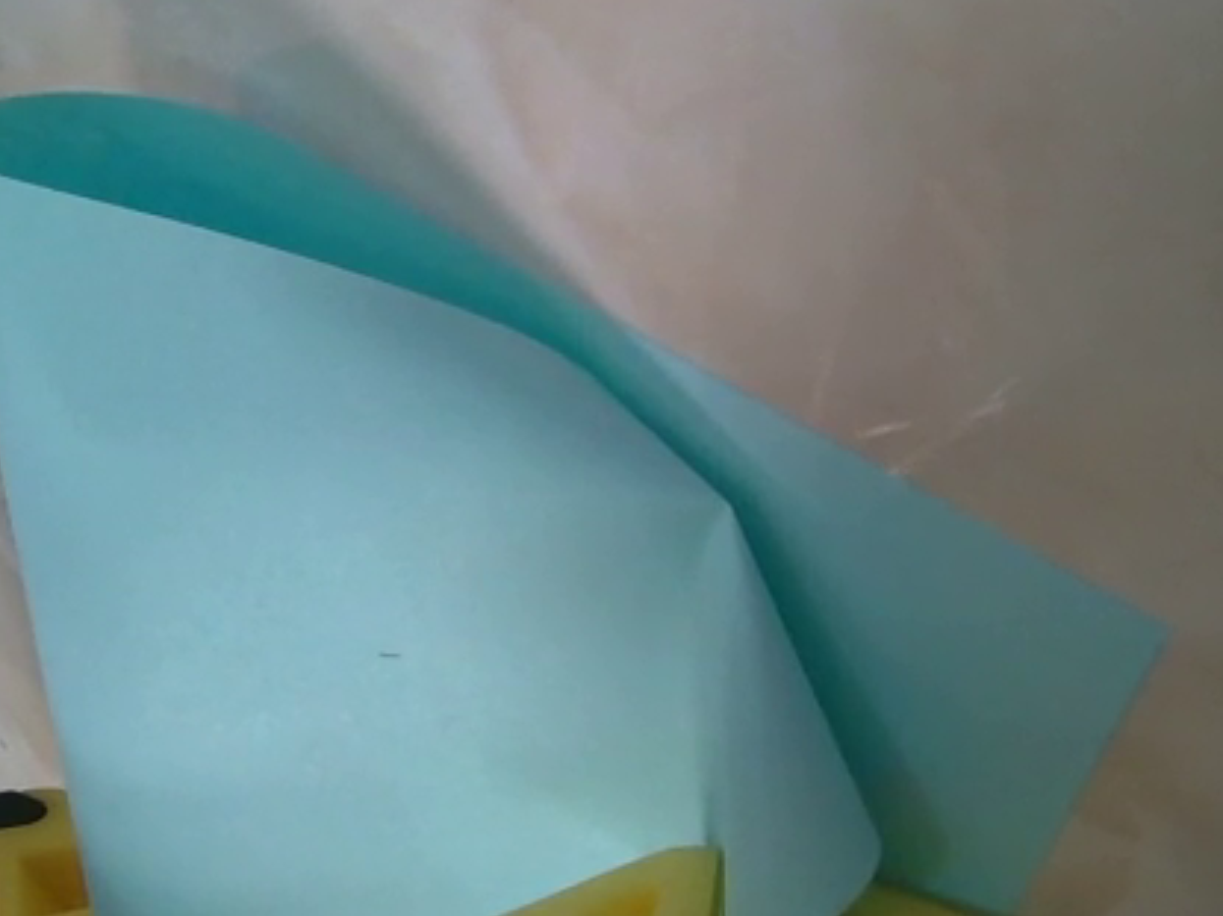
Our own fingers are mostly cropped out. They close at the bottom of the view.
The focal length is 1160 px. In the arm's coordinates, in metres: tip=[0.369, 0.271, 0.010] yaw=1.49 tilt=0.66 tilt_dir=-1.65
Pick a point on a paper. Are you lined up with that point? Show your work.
Paper: pixel (446, 605)
Going straight down, the gripper lands at: (739, 889)
Error right in the image ~ -0.022 m
Error up in the image ~ 0.023 m
Image right, in the arm's axes = (cos(yaw), sin(yaw)) = (cos(1.49), sin(1.49)) = (0.081, 0.997)
Image up, in the arm's axes = (-sin(yaw), cos(yaw)) = (-0.997, 0.081)
Move = error right * image right + error up * image up = -0.022 * (0.081, 0.997) + 0.023 * (-0.997, 0.081) = (-0.025, -0.020) m
Target = tip + move = (0.369, 0.271) + (-0.025, -0.020) = (0.344, 0.251) m
Length of the move = sqrt((-0.025)**2 + (-0.020)**2) = 0.032 m
Lined up (within 0.02 m)? 0.032 >= 0.02, so no
